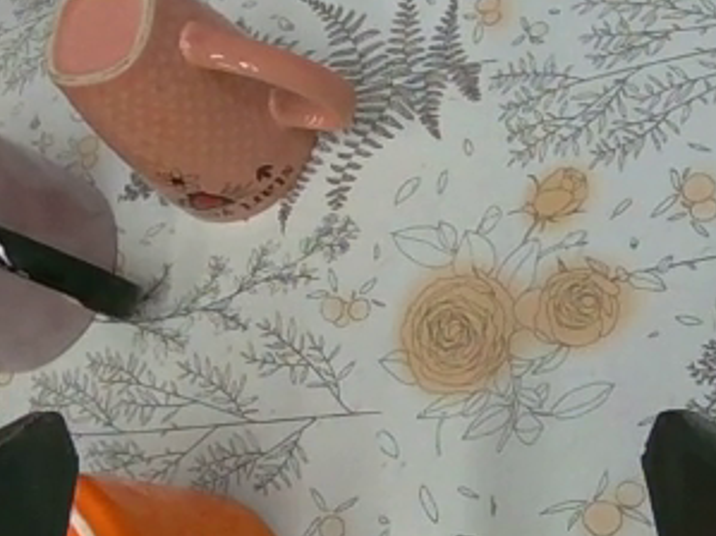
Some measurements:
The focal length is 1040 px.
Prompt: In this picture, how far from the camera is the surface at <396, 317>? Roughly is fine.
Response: around 36 centimetres

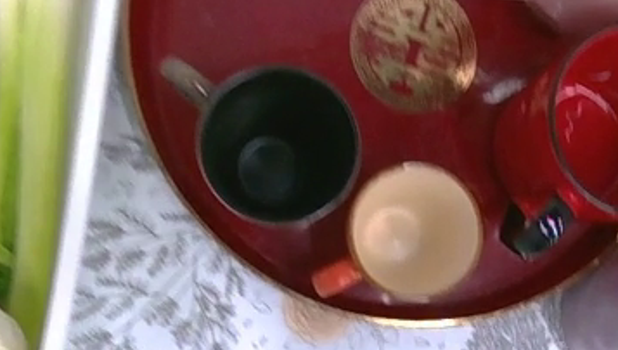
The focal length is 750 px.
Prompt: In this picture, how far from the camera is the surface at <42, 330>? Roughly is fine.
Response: around 31 centimetres

